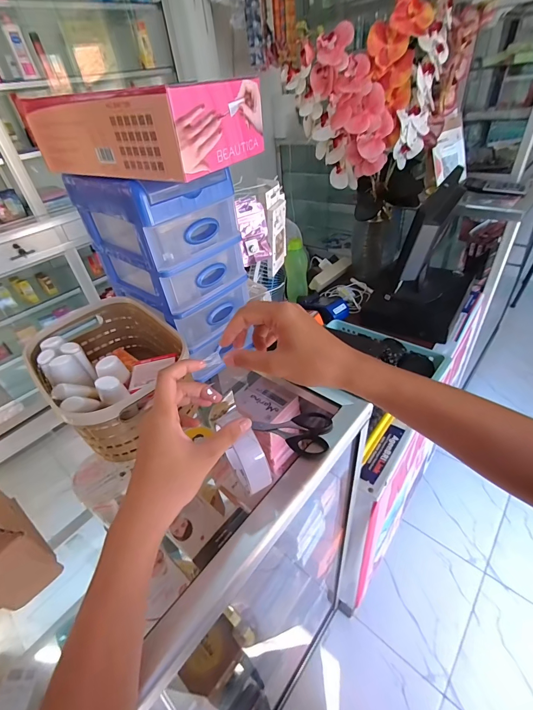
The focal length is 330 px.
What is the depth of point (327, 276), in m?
1.143
